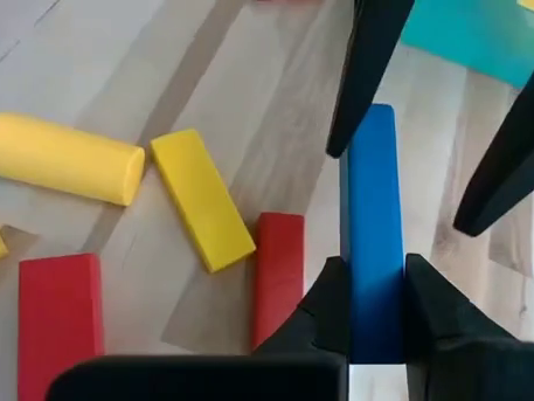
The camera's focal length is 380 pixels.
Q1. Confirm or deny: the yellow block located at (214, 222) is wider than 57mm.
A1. no

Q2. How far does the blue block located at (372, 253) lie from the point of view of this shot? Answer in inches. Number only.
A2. 4.0

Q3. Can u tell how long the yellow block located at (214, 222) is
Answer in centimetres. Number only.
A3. 7.5

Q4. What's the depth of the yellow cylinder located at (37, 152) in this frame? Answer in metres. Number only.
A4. 0.163

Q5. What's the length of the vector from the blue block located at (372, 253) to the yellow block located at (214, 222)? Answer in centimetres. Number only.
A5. 11.4

